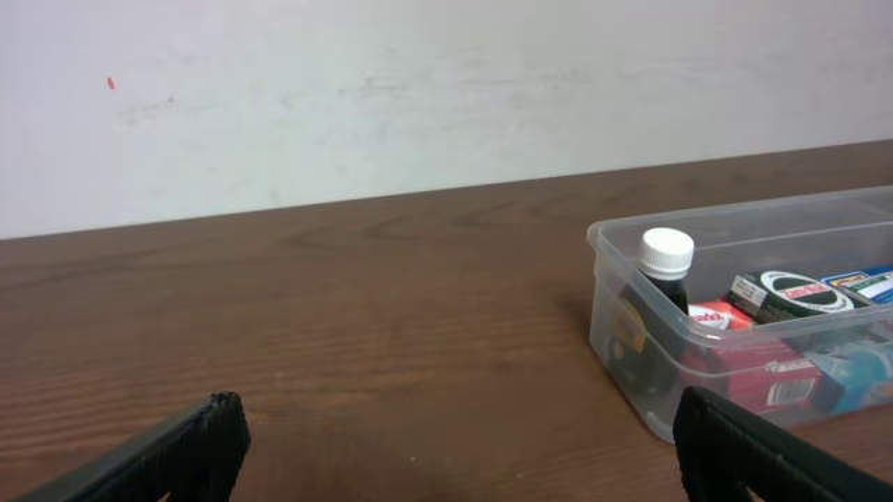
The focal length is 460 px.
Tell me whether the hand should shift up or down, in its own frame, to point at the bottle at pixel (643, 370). down
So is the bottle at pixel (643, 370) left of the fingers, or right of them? right
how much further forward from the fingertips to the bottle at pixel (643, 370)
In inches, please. 6.0
